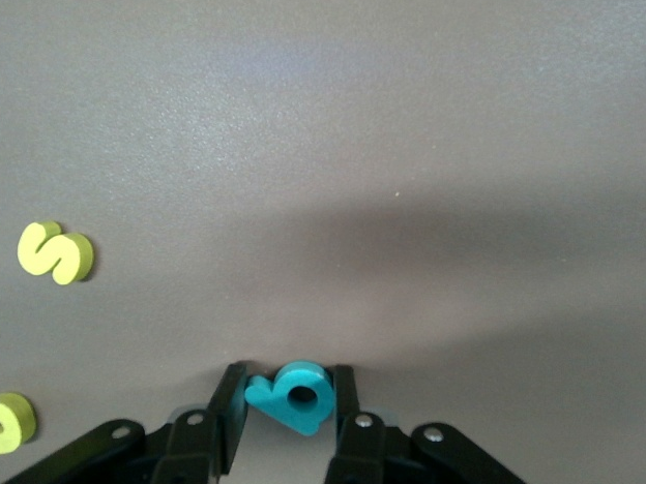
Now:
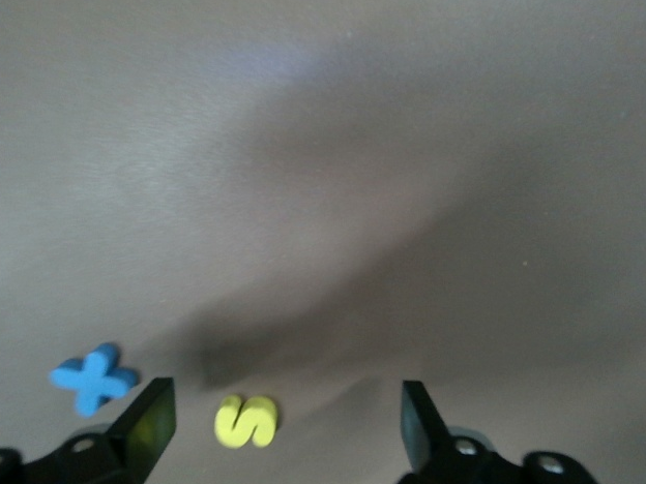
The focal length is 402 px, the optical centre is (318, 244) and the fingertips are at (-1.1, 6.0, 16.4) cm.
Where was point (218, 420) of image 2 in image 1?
[24, 235]
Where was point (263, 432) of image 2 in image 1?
[64, 267]
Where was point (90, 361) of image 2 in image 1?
out of view
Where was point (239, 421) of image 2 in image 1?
[45, 246]
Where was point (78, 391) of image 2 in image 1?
out of view
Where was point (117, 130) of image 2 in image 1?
out of view
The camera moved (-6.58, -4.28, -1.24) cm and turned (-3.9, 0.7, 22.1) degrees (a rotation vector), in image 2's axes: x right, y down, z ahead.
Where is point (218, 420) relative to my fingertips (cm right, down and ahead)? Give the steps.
Same point in image 1: (24, 235)
Lens distortion: small
Corrected for the turn = (24, 235) rotated by (3.9, -0.7, -22.1) degrees = (31, 321)
Parallax in x = 31 − 218 = -187 px
Pixels from centre = 31 − 318 = -287 px
Depth = (focal length × move right − pixels from centre × move ahead) ÷ parallax = (402 × (-6.58) − (-287) × (-1.24)) ÷ (-187) = (-2645.16 − 355.88) ÷ (-187) = -3001.04 ÷ (-187) = 16.0 cm
Right of the camera = (x − centre x) × depth ÷ focal length = (218 − 318) × 16.0 ÷ 402 = -4.0 cm
Down from the camera = (y − centre y) × depth ÷ focal length = (420 − 244) × 16.0 ÷ 402 = 7.0 cm
Offset = (right, down, depth) − fingertips = (-4.0, 7.0, 16.0) − (-1.1, 6.0, 16.4) = (-2.9, 1.0, -0.4) cm
Between the fingers? maybe
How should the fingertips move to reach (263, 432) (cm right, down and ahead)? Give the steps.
Same point in image 1: (64, 267)
Lens distortion: small
Corrected for the turn = (64, 267) rotated by (3.9, -0.7, -22.1) degrees = (82, 335)
Parallax in x = 82 − 263 = -181 px
Pixels from centre = 82 − 318 = -236 px
Depth = (focal length × move right − pixels from centre × move ahead) ÷ parallax = (402 × (-6.58) − (-236) × (-1.24)) ÷ (-181) = (-2645.16 − 292.64) ÷ (-181) = -2937.8 ÷ (-181) = 16.2 cm
Right of the camera = (x − centre x) × depth ÷ focal length = (263 − 318) × 16.2 ÷ 402 = -2.2 cm
Down from the camera = (y − centre y) × depth ÷ focal length = (432 − 244) × 16.2 ÷ 402 = 7.6 cm
Offset = (right, down, depth) − fingertips = (-2.2, 7.6, 16.2) − (-1.1, 6.0, 16.4) = (-1.1, 1.6, -0.2) cm
Between the fingers? maybe
